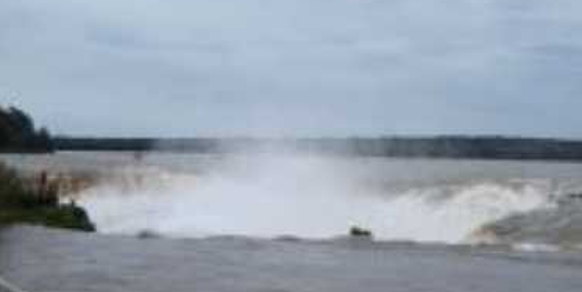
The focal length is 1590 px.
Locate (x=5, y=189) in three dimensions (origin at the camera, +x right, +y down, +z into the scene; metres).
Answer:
(-14.06, 2.15, 78.58)

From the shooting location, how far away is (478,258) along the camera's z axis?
2436 inches

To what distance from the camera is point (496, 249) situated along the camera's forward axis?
70.1m

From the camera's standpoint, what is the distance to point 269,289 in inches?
1776

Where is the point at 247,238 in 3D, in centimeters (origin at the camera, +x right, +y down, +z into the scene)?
(-214, 451, 7794)

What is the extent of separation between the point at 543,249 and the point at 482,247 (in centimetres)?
303

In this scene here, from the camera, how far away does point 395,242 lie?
76.3 meters

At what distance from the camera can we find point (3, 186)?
76264mm

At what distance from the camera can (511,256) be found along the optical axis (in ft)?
207

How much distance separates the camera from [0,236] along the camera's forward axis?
68974 mm

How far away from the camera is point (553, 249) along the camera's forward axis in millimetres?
70600

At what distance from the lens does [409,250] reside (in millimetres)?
68201

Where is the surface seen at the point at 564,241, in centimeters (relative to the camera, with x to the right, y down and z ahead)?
(1365, 476, 7932)
